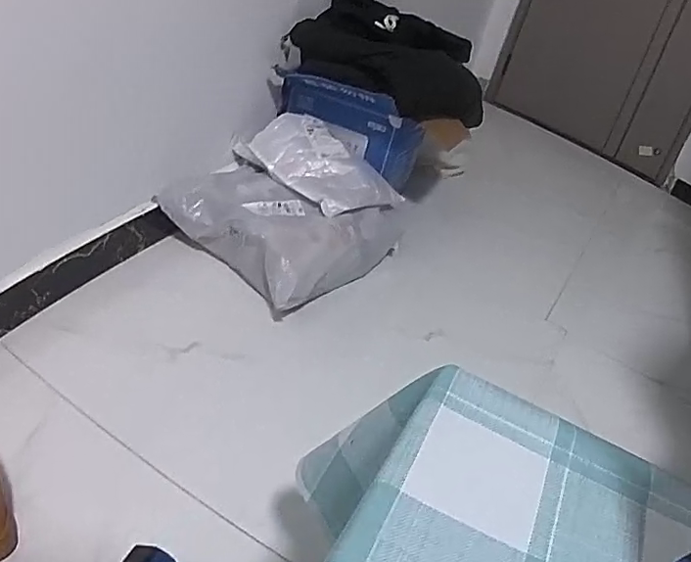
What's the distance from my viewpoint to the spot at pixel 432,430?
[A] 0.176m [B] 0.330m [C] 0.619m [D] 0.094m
[B] 0.330m

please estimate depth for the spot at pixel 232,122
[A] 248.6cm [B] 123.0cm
[B] 123.0cm

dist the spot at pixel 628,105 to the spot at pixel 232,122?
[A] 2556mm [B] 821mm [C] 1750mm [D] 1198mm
[C] 1750mm

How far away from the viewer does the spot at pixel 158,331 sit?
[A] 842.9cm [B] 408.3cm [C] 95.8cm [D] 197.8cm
[C] 95.8cm

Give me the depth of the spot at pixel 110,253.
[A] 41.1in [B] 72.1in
[A] 41.1in

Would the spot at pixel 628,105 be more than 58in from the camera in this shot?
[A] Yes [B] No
[A] Yes

